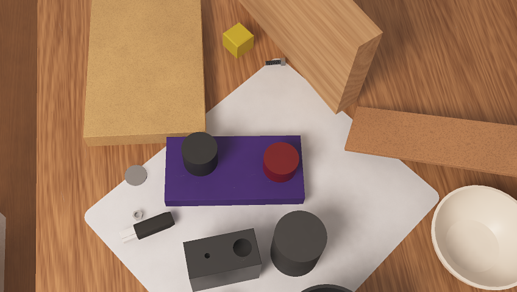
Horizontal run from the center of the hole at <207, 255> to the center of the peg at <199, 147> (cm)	11.4 centimeters
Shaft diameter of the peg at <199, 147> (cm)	3.7 centimeters
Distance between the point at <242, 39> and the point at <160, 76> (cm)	10.6 centimeters
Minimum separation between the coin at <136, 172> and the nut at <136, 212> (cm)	2.9 centimeters
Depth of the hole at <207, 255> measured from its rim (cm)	1.0 centimeters
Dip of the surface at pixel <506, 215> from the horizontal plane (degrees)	59 deg
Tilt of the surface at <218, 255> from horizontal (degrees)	0 deg
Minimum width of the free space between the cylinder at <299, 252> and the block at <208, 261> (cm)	1.6 centimeters
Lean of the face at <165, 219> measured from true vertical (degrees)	88 deg
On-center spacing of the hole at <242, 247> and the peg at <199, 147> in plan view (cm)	11.5 centimeters
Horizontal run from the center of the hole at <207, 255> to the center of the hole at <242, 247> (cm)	3.3 centimeters
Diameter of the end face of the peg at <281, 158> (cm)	3.7 centimeters
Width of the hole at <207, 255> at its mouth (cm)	0.5 centimeters
